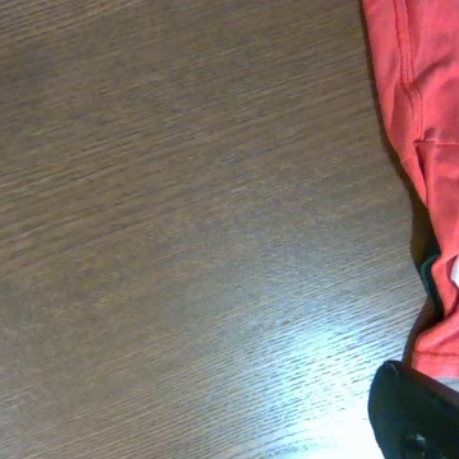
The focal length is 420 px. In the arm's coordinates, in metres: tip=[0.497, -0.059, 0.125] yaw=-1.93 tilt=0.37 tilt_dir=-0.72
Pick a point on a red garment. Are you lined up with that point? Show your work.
Red garment: at (417, 27)
Going straight down, the gripper lands at: (145, 273)
Gap right in the picture ≈ 0.148 m
Gap up in the picture ≈ 0.133 m
Picture right, in the arm's axes = (cos(yaw), sin(yaw)) = (cos(-1.93), sin(-1.93)) = (-0.352, -0.936)
Picture up, in the arm's axes = (-sin(yaw), cos(yaw)) = (0.936, -0.352)
Move = gap right × picture right + gap up × picture up = 0.148 × (-0.352, -0.936) + 0.133 × (0.936, -0.352) = (0.072, -0.185) m
Goal = tip + move = (0.497, -0.059) + (0.072, -0.185) = (0.569, -0.244) m
Distance to move = √(0.072² + (-0.185)²) = 0.199 m
Lined up (within 0.02 m)? 0.199 ≥ 0.02, so no
